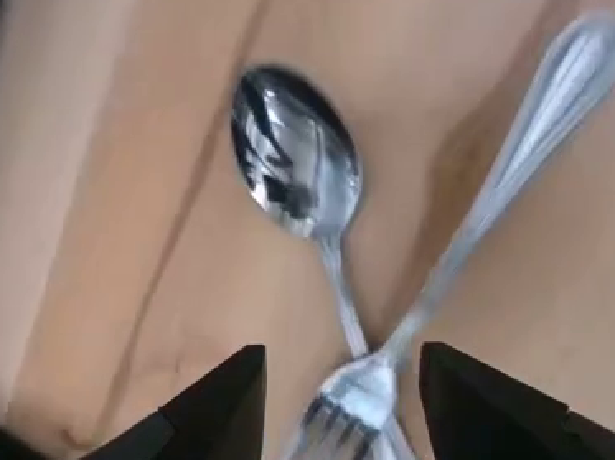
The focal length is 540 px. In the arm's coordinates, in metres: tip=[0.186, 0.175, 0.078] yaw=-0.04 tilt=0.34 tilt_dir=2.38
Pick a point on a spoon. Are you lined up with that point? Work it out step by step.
Spoon: pixel (295, 149)
Where the gripper would land: (387, 304)
Offset right in the picture ≈ -0.026 m
Offset up in the picture ≈ 0.051 m
Picture right, in the arm's axes = (cos(yaw), sin(yaw)) = (cos(-0.04), sin(-0.04)) = (0.999, -0.040)
Picture up, in the arm's axes = (-sin(yaw), cos(yaw)) = (0.040, 0.999)
Move = offset right × picture right + offset up × picture up = -0.026 × (0.999, -0.040) + 0.051 × (0.040, 0.999) = (-0.024, 0.052) m
New position = tip + move = (0.186, 0.175) + (-0.024, 0.052) = (0.162, 0.227) m
Distance to move = √((-0.024)² + 0.052²) = 0.057 m
Lined up (within 0.02 m)? 0.057 ≥ 0.02, so no
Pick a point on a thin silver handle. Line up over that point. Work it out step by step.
Thin silver handle: pixel (584, 65)
Where the gripper would land: (387, 304)
Offset right in the picture ≈ 0.058 m
Offset up in the picture ≈ 0.075 m
Picture right, in the arm's axes = (cos(yaw), sin(yaw)) = (cos(-0.04), sin(-0.04)) = (0.999, -0.040)
Picture up, in the arm's axes = (-sin(yaw), cos(yaw)) = (0.040, 0.999)
Move = offset right × picture right + offset up × picture up = 0.058 × (0.999, -0.040) + 0.075 × (0.040, 0.999) = (0.061, 0.073) m
New position = tip + move = (0.186, 0.175) + (0.061, 0.073) = (0.247, 0.248) m
Distance to move = √(0.061² + 0.073²) = 0.095 m
Already lined up (within 0.02 m)? 0.095 ≥ 0.02, so no
